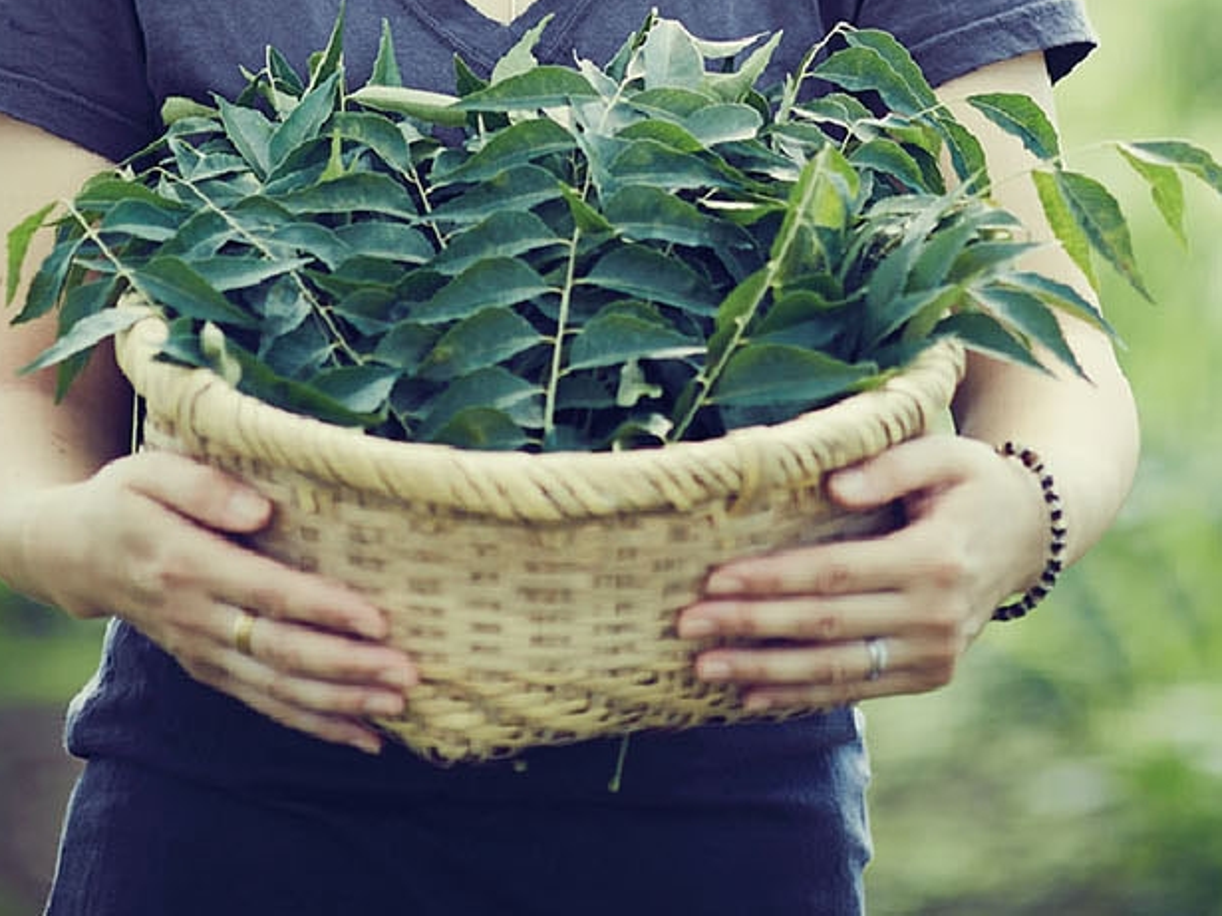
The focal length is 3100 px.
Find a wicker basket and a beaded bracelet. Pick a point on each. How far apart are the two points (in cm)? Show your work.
Wicker basket: at (535, 545), depth ~ 103.1 cm
Beaded bracelet: at (1054, 535), depth ~ 116.1 cm
Offset in the image plane ~ 19.4 cm
Depth offset = 116.1 - 103.1 = 13.0 cm
Total distance = sqrt(offset in the image plane**2 + depth offset**2) = sqrt(19.4**2 + 13.0**2) = 23.4 cm
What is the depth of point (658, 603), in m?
1.052
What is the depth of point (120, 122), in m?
1.270
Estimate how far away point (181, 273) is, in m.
1.084
